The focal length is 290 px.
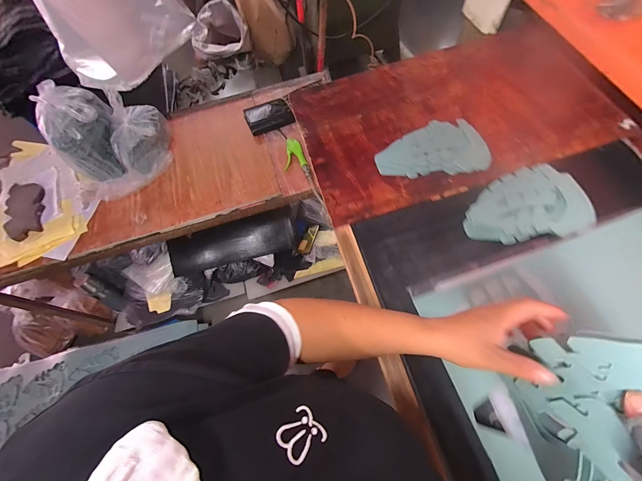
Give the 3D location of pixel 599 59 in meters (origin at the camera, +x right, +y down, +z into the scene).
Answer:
(0.557, -0.362, 0.577)

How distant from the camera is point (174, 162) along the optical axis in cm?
95.3

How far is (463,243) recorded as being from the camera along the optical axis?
0.533 metres

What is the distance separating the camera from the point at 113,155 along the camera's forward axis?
0.881m

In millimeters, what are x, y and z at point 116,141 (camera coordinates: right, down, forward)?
(-596, -290, 842)

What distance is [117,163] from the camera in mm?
917

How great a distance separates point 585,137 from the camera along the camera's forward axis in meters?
0.617

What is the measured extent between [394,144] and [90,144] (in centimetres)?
86.5

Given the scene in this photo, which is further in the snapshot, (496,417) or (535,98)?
(535,98)

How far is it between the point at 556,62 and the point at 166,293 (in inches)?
58.59

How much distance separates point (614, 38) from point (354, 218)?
1.969 feet

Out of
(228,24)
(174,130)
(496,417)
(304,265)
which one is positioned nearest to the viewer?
(496,417)

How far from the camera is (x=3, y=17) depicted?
1574 mm

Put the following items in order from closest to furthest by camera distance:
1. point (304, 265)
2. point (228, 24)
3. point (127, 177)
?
point (127, 177), point (304, 265), point (228, 24)

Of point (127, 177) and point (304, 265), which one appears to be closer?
point (127, 177)

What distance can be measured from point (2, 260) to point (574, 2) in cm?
164.5

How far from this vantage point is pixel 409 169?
61.4 cm

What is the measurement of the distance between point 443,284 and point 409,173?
25.1 centimetres

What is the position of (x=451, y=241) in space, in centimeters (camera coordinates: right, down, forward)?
(24.1, 0.3, 53.4)

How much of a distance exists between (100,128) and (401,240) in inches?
36.67

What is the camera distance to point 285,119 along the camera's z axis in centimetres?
96.5

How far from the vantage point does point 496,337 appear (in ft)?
0.961

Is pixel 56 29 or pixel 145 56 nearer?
pixel 56 29
